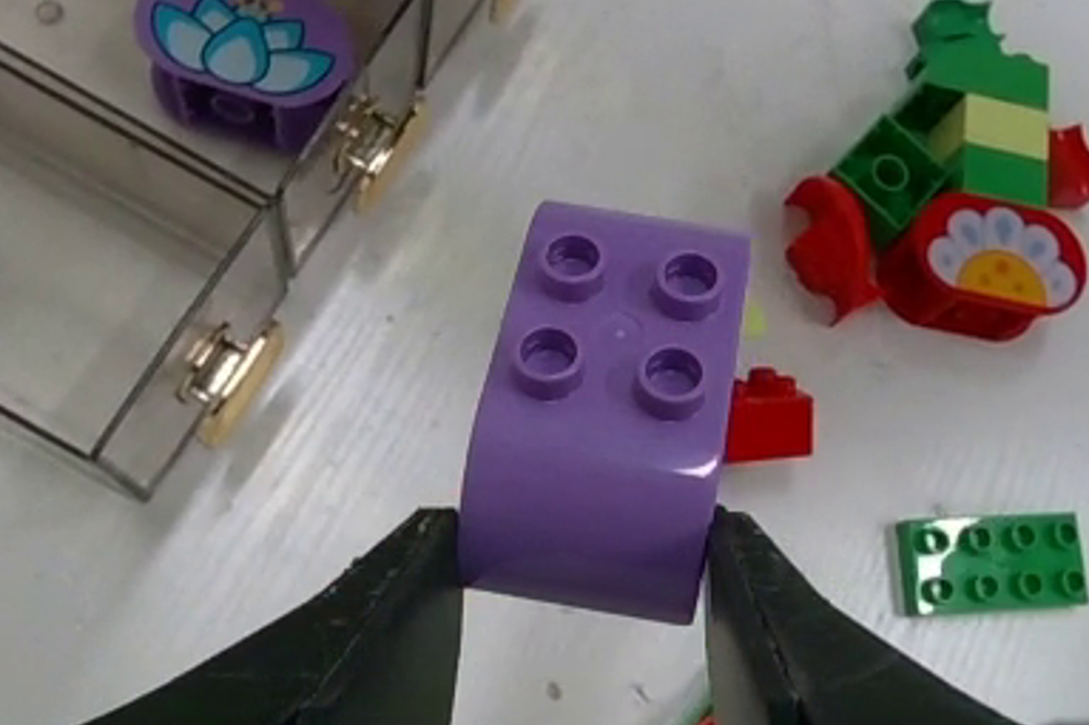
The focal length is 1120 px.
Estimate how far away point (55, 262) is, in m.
0.33
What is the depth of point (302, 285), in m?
0.35
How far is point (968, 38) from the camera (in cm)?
41.1
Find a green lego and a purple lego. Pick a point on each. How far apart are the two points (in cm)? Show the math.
Green lego: at (965, 567), depth ≈ 37.2 cm
Purple lego: at (598, 439), depth ≈ 14.9 cm
Gap across the image ≈ 12.7 cm
Depth gap = 37.2 - 14.9 = 22.3 cm
Total distance = sqrt(gap across the image^2 + depth gap^2) = sqrt(12.7^2 + 22.3^2) = 25.7 cm
